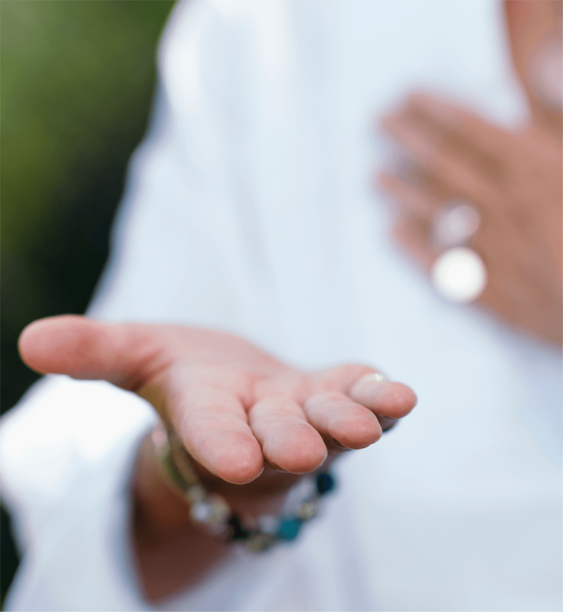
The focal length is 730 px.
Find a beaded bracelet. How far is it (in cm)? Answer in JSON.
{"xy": [221, 508], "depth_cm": 27.7}
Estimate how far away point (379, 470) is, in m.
0.31
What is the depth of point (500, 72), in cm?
36.2
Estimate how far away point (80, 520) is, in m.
0.29
